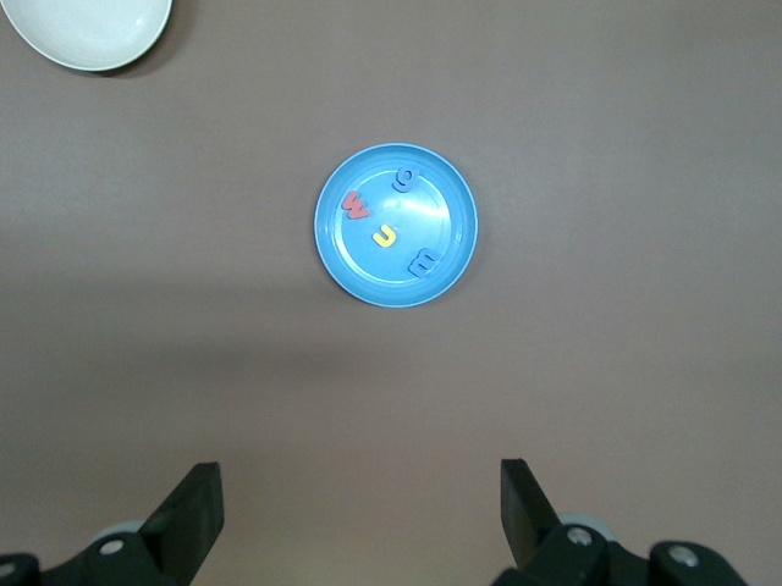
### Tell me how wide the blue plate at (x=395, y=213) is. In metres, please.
0.197 m

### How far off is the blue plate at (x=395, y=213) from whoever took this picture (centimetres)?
58.7 cm

